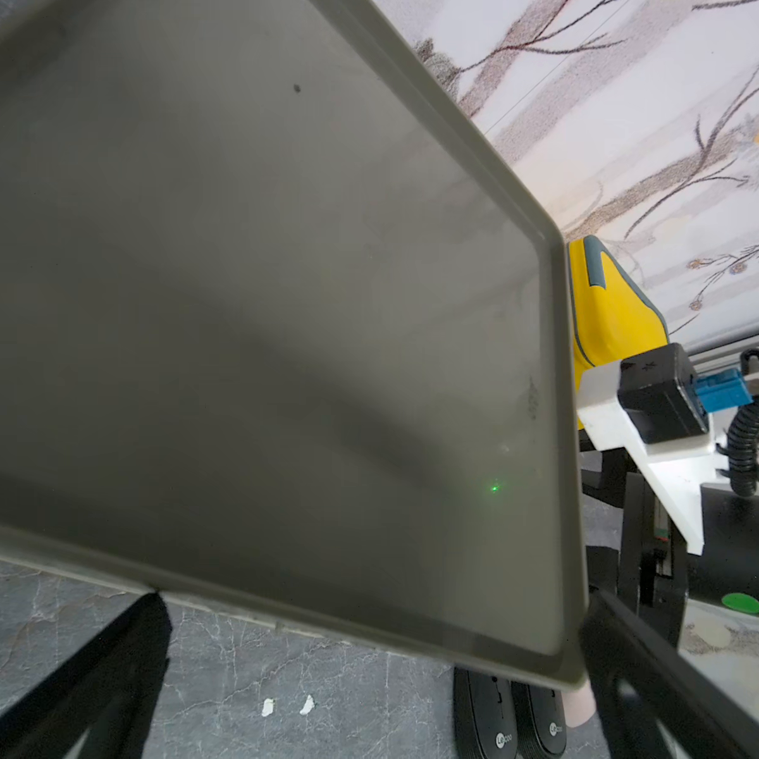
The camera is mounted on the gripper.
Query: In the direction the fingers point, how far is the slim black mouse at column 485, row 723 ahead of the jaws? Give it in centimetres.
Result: 12.7
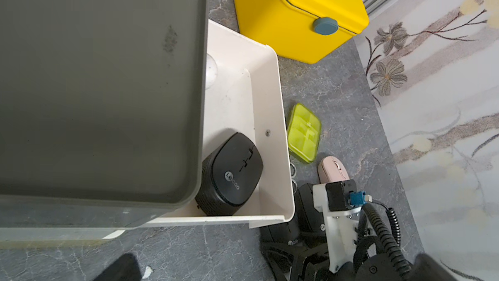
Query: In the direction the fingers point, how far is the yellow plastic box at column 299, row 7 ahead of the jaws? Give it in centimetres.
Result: 40.3
